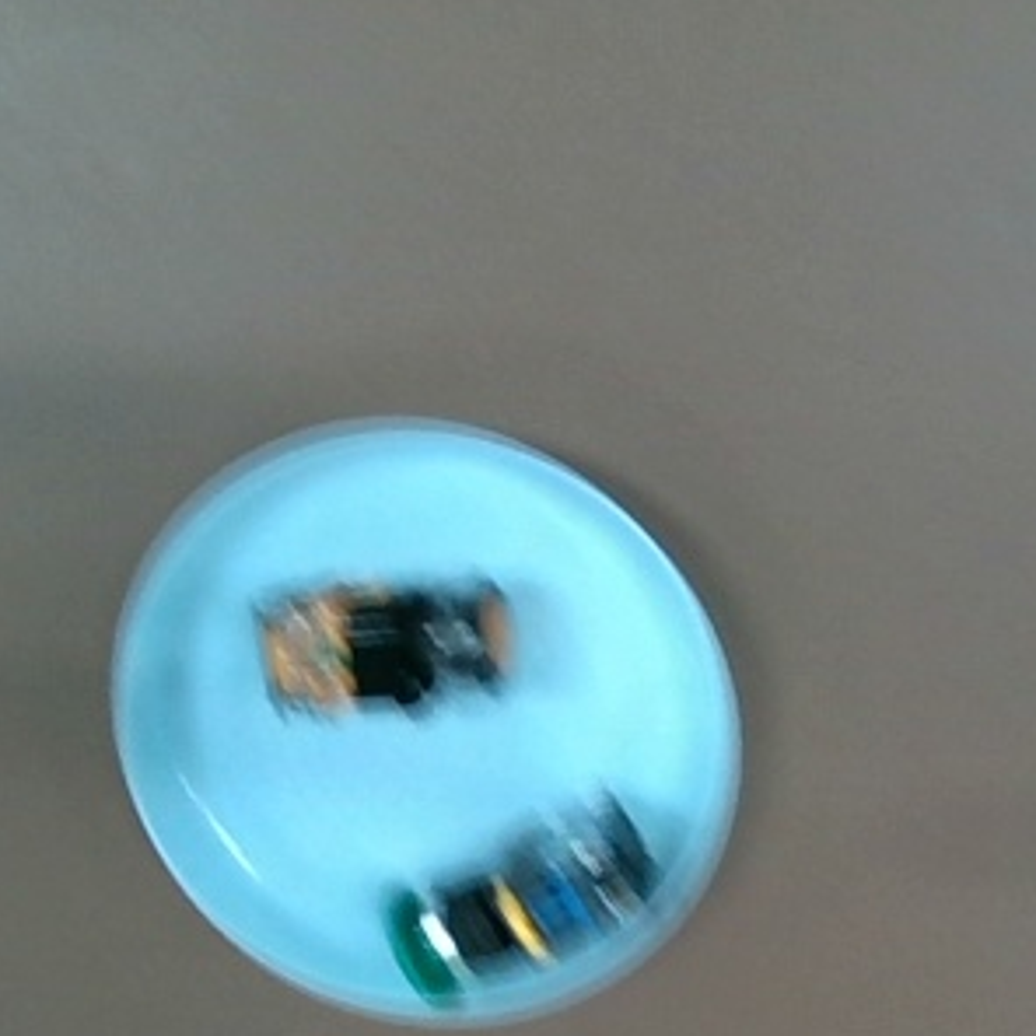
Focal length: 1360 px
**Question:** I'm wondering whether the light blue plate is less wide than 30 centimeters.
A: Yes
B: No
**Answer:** A

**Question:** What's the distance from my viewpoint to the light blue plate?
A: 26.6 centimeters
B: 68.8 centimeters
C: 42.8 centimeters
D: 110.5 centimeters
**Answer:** C

